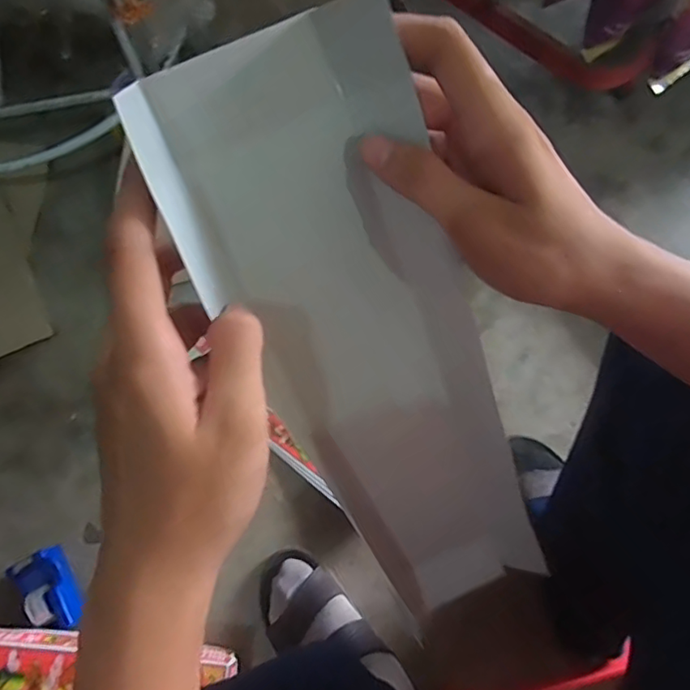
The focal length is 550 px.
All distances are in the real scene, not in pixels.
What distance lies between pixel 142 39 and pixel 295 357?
0.758 meters

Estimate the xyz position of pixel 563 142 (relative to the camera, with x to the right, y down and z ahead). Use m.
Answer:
(0.371, -0.345, 0.925)

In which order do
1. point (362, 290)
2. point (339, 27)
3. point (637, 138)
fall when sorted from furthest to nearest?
point (637, 138), point (362, 290), point (339, 27)

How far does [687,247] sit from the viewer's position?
2.955ft

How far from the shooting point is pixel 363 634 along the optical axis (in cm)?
63.1

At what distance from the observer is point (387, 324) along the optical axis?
305 millimetres

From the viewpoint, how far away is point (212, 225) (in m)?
0.246

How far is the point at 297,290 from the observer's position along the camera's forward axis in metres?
0.273

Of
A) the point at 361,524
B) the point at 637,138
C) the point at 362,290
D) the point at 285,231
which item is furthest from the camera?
the point at 637,138

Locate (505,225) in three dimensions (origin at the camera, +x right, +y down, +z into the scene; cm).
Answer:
(6.9, -5.2, 23.6)

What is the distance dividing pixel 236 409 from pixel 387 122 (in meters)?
0.145

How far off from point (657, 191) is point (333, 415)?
839mm

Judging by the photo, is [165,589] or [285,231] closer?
[165,589]

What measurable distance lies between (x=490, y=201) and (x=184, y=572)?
0.635 feet

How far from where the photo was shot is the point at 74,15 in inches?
32.75

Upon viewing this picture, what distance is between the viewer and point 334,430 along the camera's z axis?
321 millimetres

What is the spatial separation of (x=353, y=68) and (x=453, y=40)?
4.5 cm

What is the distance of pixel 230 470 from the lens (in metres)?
0.208

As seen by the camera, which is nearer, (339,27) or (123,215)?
(123,215)

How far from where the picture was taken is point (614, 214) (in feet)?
3.027

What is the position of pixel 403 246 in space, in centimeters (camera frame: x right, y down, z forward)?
(3.1, -5.2, 28.7)

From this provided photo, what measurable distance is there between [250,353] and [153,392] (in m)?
0.039
